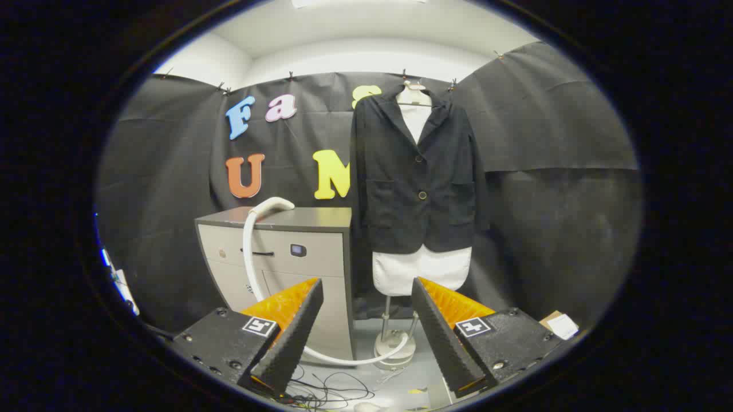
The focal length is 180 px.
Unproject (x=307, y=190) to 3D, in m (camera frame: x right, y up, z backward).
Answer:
(-0.351, 0.125, -0.973)

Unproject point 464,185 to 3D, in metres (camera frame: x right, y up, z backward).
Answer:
(0.284, 0.087, -0.511)

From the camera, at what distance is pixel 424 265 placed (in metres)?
0.525

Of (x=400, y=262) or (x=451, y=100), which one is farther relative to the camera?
(x=451, y=100)

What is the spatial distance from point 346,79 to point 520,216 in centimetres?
128.8

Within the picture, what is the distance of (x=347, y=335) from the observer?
0.519 meters

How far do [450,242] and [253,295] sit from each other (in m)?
0.677

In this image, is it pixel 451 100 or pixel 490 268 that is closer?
pixel 490 268

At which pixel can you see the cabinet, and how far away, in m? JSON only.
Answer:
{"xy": [298, 220], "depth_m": 0.485}

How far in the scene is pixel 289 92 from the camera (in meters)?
0.835

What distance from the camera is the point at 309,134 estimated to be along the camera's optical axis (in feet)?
3.009

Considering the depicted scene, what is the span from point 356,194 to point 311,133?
0.618m

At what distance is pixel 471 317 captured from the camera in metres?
0.076

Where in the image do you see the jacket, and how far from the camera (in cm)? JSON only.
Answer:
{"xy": [417, 172], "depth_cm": 53.3}

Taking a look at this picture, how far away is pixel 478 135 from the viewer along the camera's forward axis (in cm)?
79.3

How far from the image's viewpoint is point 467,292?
939 millimetres

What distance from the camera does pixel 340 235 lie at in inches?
17.41

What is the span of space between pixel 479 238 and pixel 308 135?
1185mm

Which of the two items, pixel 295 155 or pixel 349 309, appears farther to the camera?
pixel 295 155
